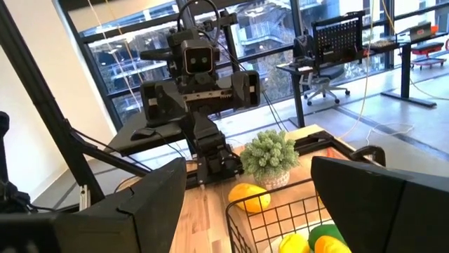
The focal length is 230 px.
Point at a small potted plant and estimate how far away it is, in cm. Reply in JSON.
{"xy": [269, 155], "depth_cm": 52.9}
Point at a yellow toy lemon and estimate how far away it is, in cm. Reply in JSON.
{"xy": [243, 190], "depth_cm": 53.0}
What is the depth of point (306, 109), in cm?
344.2
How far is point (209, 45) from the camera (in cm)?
35.2
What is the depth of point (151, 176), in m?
0.083
